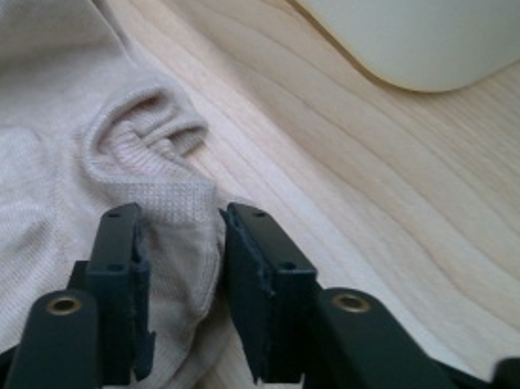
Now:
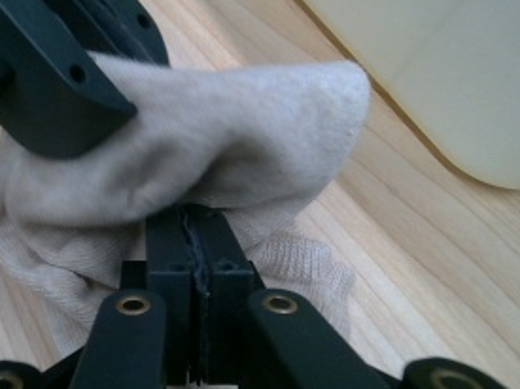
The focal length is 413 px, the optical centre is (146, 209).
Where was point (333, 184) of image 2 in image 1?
[247, 104]
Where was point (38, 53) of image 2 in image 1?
moved
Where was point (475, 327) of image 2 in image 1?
[382, 225]
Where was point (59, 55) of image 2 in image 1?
moved
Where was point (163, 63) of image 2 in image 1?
moved
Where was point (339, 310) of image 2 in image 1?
hidden
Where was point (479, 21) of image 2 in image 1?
out of view
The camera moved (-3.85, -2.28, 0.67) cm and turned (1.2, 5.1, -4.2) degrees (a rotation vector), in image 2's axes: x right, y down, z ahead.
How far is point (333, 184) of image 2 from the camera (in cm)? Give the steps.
In image 1: (247, 104)
Lens distortion: small
With the camera's turn undone = (247, 104) rotated by (-1.2, -5.1, 4.2) degrees = (215, 121)
Parallax in x = 215 − 333 = -118 px
Pixels from centre = 215 − 146 = 69 px
Depth = (focal length × move right − pixels from centre × move ahead) ÷ parallax = (413 × (-3.85) − 69 × 0.67) ÷ (-118) = (-1590.05 − 46.23) ÷ (-118) = -1636.28 ÷ (-118) = 13.9 cm
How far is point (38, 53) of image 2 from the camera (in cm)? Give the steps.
In image 1: it moved, so can't triangulate
Estimated depth ≈ 6.2 cm
